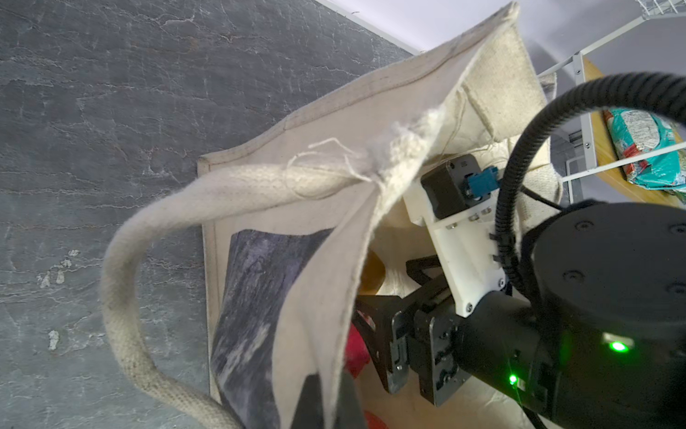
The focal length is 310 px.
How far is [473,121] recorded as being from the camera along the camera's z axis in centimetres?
19.1

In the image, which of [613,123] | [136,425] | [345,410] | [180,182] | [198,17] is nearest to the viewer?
[345,410]

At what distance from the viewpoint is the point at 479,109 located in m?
0.183

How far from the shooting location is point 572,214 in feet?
0.476

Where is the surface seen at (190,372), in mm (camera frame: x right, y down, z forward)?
(-147, 142, 286)

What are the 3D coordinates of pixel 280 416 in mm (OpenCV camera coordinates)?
(-21, 62, 101)

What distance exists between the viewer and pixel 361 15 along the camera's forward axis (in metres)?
0.534

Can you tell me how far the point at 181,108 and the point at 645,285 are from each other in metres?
0.388

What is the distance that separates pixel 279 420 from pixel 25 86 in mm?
367

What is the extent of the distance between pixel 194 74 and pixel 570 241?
0.385 m

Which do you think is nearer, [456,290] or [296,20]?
[456,290]

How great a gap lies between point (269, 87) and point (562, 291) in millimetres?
382

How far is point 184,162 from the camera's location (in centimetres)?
32.7

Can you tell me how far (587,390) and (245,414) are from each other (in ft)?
0.493

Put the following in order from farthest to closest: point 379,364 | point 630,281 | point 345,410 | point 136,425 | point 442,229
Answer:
point 136,425, point 379,364, point 442,229, point 630,281, point 345,410

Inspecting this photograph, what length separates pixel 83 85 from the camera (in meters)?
0.294

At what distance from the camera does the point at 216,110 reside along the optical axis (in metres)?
0.360

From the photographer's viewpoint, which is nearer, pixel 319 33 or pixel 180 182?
pixel 180 182

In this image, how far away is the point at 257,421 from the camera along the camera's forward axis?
113mm

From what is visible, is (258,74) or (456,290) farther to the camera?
(258,74)

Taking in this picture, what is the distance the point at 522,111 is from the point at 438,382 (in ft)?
0.538

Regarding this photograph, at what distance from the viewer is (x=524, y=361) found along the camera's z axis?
0.180 m

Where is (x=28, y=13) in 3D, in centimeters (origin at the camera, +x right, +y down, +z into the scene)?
(-30.9, -18.4, 28.3)
